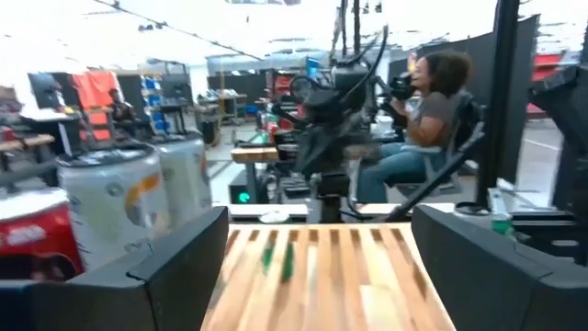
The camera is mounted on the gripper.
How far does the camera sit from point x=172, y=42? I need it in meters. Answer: Its depth is about 4.949 m.
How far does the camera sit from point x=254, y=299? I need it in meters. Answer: Its depth is about 0.283 m.
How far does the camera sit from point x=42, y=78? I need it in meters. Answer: Its depth is about 3.518 m.
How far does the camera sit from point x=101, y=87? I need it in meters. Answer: Its depth is about 4.531 m.
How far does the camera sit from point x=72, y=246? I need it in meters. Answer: Its depth is about 0.207 m.
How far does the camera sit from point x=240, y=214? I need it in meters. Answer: Its depth is about 0.845 m.
